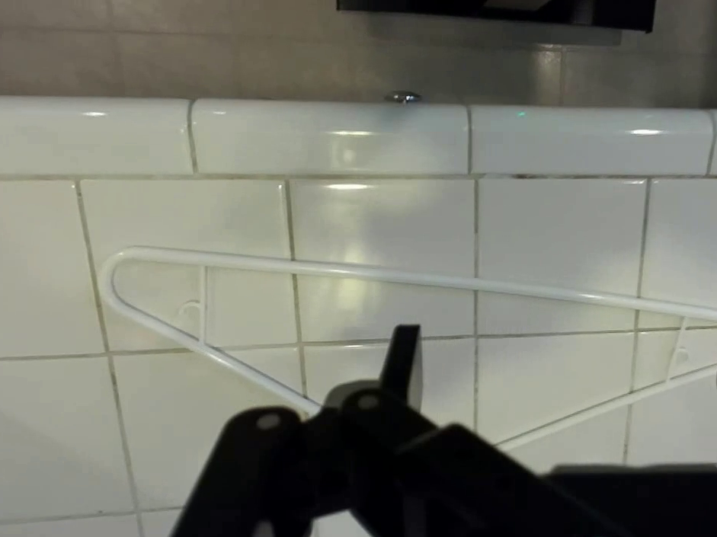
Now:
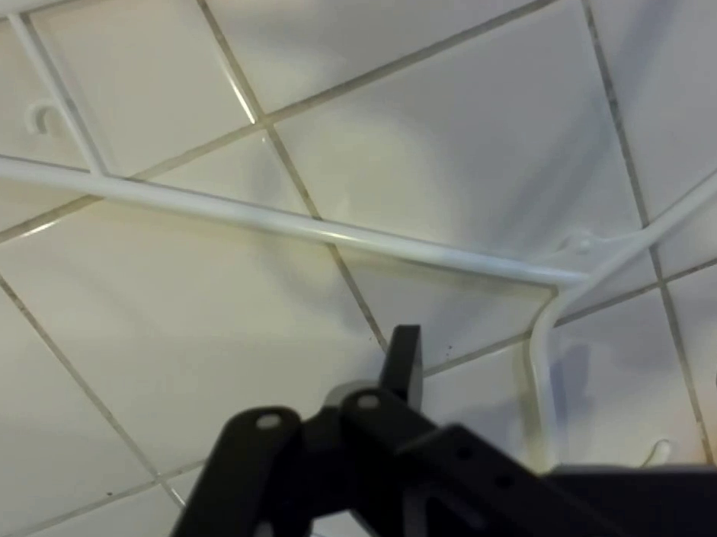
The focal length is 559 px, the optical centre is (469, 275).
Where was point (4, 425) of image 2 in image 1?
[61, 451]
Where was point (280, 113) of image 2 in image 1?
[309, 344]
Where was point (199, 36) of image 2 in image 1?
[286, 301]
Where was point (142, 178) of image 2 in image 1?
[222, 349]
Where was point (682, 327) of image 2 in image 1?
hidden
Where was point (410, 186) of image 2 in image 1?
hidden
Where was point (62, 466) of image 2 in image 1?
[80, 485]
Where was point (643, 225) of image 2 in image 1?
hidden
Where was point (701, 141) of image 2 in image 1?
[509, 421]
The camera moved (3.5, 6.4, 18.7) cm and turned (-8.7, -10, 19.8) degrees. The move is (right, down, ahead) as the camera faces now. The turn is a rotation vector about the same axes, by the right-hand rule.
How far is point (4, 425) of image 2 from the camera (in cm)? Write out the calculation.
Match in image 1: (61, 451)
Lens distortion: small
Corrected for the turn = (61, 451) rotated by (8.7, 10, -19.8) degrees = (264, 445)
Shift in x = 264 − 4 = 260 px
Pixels from centre = 264 − 469 = -205 px
Depth = (focal length × move right − pixels from centre × move ahead) ÷ shift = (559 × 3.5 − (-205) × 18.7) ÷ 260 = (1956.5 − (-3833.5)) ÷ 260 = 5790 ÷ 260 = 22.3 cm
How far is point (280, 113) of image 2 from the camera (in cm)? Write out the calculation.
Match in image 1: (309, 344)
Lens distortion: small
Corrected for the turn = (309, 344) rotated by (8.7, 10, -19.8) degrees = (427, 291)
Shift in y = 291 − 113 = 178 px
Pixels from centre = 291 − 275 = 16 px
Depth = (focal length × move down − pixels from centre × move ahead) ÷ shift = (559 × 6.4 − 16 × 18.7) ÷ 178 = (3577.6 − 299.2) ÷ 178 = 3278.4 ÷ 178 = 18.4 cm
